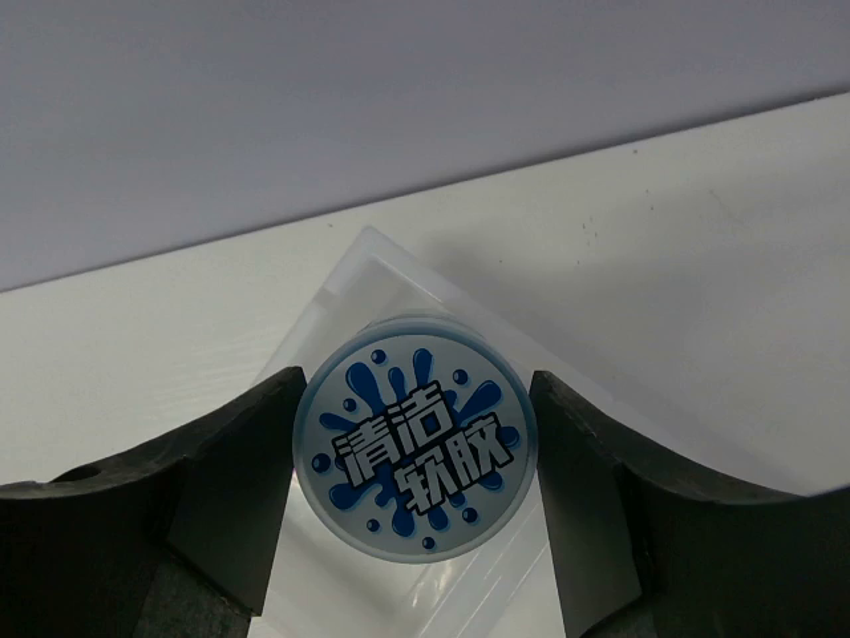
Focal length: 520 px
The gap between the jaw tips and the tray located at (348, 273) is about three inches.
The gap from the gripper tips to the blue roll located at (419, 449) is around one inch.
